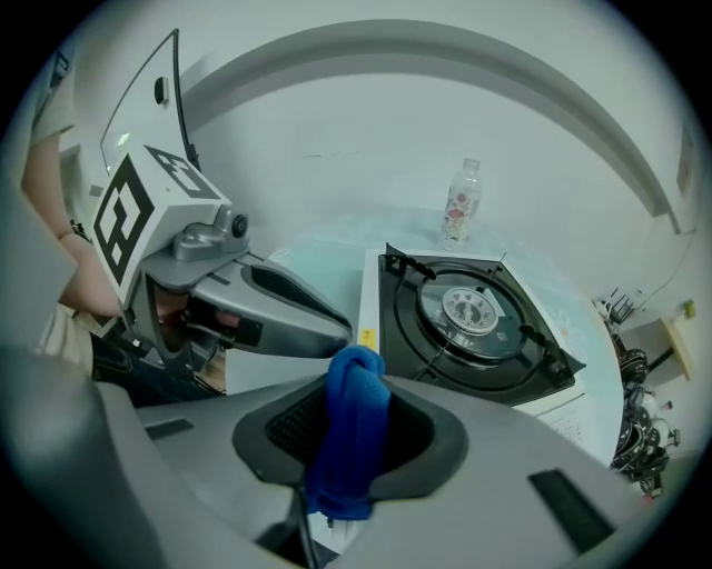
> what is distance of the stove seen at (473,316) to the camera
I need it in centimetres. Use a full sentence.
The camera sees the stove seen at (473,316) at a depth of 16.6 centimetres.
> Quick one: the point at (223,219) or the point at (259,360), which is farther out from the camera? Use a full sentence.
For the point at (259,360) versus the point at (223,219), the deeper object is the point at (259,360).
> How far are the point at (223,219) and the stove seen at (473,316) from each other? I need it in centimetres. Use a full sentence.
The segment joining the point at (223,219) and the stove seen at (473,316) has a length of 24.4 centimetres.
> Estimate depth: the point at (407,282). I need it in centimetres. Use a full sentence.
The point at (407,282) has a depth from the camera of 20.1 centimetres.
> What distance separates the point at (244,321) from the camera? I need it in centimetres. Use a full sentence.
In this image, the depth of the point at (244,321) is roughly 7.6 centimetres.
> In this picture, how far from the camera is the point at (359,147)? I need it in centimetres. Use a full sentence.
Relative to the camera, the point at (359,147) sits at a depth of 57.2 centimetres.
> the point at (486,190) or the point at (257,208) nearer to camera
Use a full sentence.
Between the point at (486,190) and the point at (257,208), the one closer to the camera is the point at (486,190).
